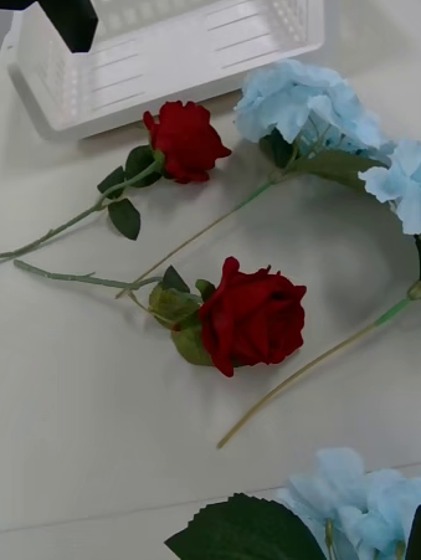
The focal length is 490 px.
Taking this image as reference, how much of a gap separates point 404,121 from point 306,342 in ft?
0.885

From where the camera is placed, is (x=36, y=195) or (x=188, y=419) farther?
(x=36, y=195)

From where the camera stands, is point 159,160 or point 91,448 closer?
point 91,448

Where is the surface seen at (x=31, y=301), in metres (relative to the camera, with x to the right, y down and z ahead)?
(-0.175, 0.021, 0.468)

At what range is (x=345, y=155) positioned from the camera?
39.9 cm

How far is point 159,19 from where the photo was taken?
730 mm

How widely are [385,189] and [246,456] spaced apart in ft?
0.668

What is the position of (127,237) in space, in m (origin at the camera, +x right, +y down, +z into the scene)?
(-0.084, -0.043, 0.489)

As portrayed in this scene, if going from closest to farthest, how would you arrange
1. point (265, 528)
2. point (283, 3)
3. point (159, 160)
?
point (265, 528)
point (159, 160)
point (283, 3)

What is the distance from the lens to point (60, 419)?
0.384 m

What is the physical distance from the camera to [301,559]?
22.8cm

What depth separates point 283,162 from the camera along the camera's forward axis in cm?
45.5

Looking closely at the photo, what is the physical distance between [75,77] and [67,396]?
19.09 inches

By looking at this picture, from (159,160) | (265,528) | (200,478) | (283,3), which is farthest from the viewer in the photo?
(283,3)

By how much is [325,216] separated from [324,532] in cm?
27.9

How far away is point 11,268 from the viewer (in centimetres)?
50.1

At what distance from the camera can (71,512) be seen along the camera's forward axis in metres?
0.339

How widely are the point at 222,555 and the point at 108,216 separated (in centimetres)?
36.8

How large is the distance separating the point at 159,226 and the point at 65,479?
249 millimetres

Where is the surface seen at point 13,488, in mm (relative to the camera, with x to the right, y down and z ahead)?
(-149, 158, 358)

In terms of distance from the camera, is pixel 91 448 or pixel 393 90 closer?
pixel 91 448

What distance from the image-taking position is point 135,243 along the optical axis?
0.482 m

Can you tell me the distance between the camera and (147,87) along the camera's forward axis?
24.79 inches
